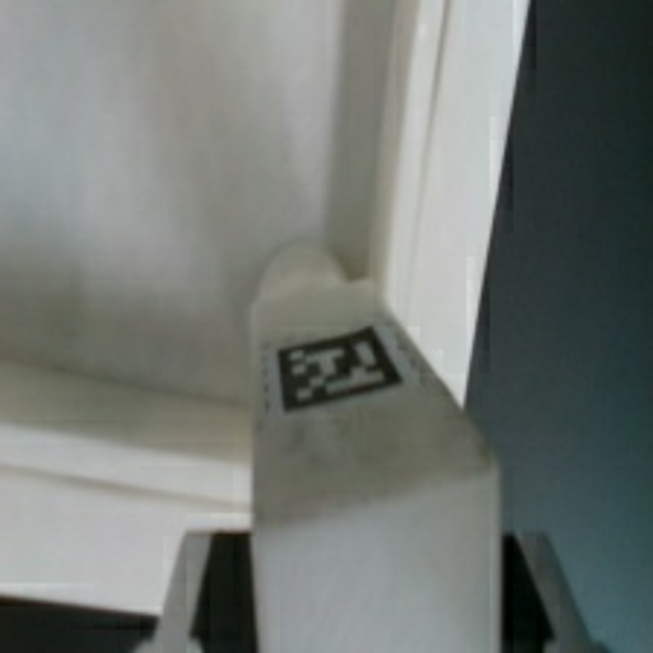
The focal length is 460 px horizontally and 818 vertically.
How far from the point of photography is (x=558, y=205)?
0.163 metres

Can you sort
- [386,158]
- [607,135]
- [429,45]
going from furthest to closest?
1. [607,135]
2. [386,158]
3. [429,45]

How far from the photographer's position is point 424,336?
131mm

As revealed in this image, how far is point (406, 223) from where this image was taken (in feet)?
0.411

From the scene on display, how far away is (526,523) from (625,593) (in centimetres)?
5.3

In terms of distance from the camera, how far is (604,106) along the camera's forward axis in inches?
6.30

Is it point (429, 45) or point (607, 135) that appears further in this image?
point (607, 135)

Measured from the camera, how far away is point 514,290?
166 mm

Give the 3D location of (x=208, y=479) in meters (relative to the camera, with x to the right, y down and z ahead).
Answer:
(-0.035, 0.025, 0.132)

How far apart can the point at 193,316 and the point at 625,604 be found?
0.617 ft

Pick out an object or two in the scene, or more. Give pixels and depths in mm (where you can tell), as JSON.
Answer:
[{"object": "square slab", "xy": [176, 252], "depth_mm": 145}, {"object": "tagged leg", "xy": [345, 412]}]

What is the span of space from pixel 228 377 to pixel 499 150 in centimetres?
9.2

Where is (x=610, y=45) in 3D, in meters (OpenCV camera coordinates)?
(0.095, -0.053, 0.157)

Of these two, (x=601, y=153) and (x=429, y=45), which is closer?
(x=429, y=45)

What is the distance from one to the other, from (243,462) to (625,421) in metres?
0.149

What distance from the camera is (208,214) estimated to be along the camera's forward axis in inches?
5.68

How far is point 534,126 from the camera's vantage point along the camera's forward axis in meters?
0.158

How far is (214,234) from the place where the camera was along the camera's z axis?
0.478 feet
